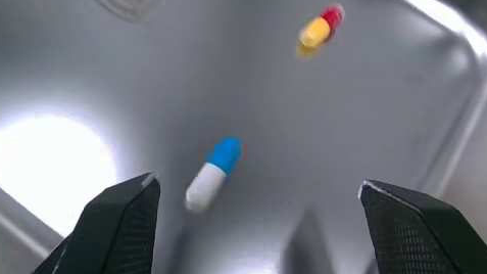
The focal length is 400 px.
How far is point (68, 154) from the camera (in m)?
0.13
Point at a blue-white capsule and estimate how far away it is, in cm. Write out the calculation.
Position in the image: (202, 190)
Opposite edges: (190, 209), (235, 139)
Size in the image = √((235 - 190)² + (209 - 139)²) = 83 px
True size ≈ 2.9 cm
Distance from the camera = focal length · true size / size in the image = 400 · 2.9 / 83 = 14.0 cm
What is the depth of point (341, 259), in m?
0.13
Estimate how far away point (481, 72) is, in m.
0.16
